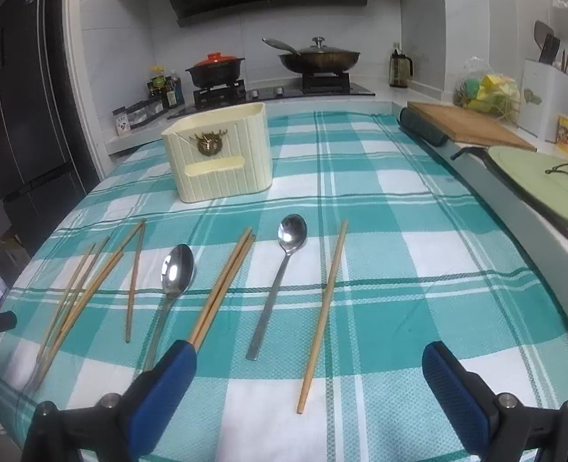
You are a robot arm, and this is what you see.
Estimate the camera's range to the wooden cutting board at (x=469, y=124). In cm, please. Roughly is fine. Approx. 45 centimetres
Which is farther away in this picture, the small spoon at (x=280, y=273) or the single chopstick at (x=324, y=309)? The small spoon
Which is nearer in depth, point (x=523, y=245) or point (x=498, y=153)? Point (x=523, y=245)
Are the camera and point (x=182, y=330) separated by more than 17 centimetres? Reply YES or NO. YES
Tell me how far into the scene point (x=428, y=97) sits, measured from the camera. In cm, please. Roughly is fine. Approx. 85 centimetres
